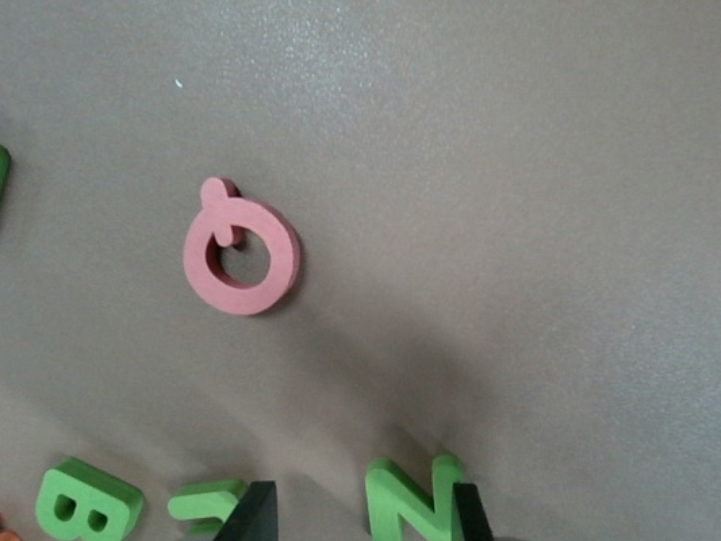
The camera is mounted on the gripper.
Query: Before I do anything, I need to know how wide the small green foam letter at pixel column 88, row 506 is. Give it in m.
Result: 0.033 m
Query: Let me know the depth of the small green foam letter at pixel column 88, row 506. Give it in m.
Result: 0.170 m
